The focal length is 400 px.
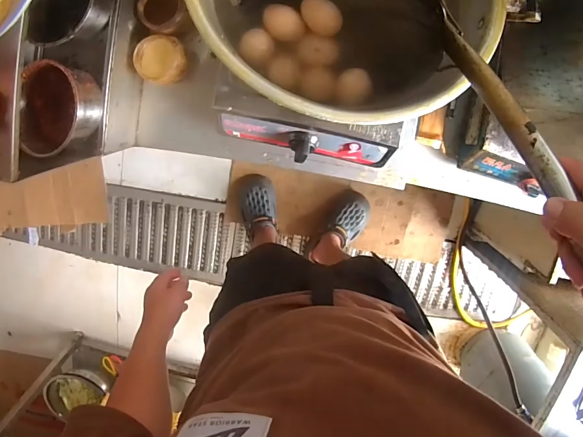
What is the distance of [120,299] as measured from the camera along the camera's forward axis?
1.40 m

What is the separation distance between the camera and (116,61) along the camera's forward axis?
53.6cm

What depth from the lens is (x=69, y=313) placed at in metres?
1.42

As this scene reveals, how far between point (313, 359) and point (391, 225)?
1.03 meters

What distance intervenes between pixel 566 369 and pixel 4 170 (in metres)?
1.05

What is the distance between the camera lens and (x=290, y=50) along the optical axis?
18.02 inches

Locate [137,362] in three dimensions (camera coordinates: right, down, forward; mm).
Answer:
(-202, 195, 486)

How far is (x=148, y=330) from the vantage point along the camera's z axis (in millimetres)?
533

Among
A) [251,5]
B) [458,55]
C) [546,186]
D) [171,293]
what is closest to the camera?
[546,186]

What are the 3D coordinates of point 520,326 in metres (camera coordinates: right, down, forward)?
(0.928, 0.421, 1.383)

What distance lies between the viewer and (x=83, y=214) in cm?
132.2

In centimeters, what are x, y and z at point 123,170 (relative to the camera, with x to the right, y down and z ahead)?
(-56.7, -16.5, 127.9)

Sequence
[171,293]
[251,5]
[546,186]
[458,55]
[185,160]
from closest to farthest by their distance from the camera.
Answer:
[546,186], [458,55], [251,5], [171,293], [185,160]

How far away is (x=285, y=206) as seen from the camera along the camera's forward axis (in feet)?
4.25

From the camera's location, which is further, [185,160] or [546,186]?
[185,160]

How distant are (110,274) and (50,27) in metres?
1.07

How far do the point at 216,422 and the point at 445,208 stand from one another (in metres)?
1.20

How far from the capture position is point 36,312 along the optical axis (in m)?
1.41

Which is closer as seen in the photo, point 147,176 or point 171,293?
point 171,293

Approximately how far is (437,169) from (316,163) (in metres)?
0.27

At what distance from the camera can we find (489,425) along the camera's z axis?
236 millimetres

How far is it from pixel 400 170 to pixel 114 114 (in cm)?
50.0

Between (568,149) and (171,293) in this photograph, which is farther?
(171,293)
